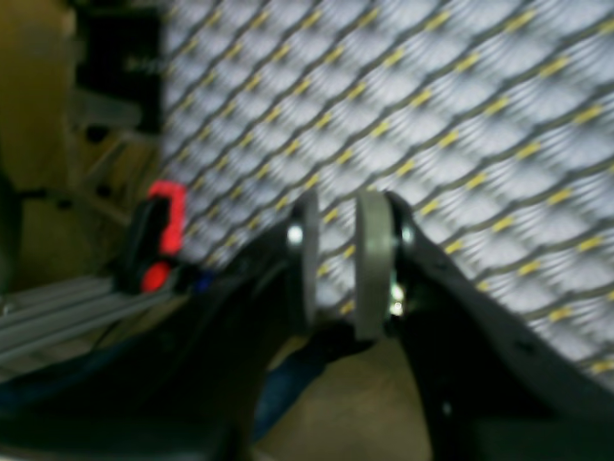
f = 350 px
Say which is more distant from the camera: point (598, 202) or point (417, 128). point (417, 128)
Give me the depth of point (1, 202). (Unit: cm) 112.3 cm
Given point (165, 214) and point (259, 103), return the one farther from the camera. point (165, 214)
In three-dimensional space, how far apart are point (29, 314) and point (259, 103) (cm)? 42.0 cm
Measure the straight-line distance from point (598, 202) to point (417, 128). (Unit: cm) 9.6 cm
